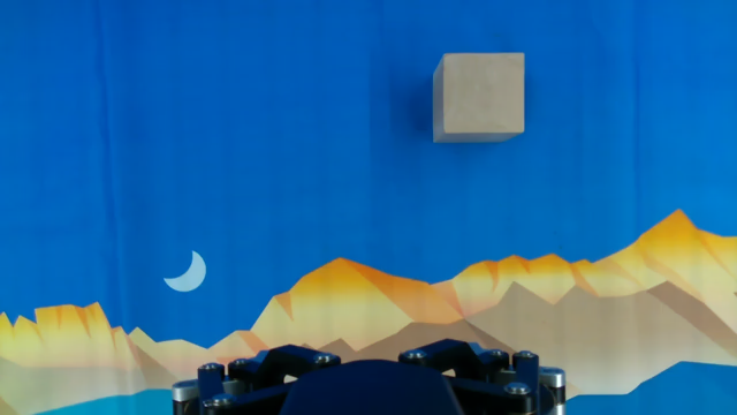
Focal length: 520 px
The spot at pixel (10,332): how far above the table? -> 0.0 centimeters
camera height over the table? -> 44.9 centimeters
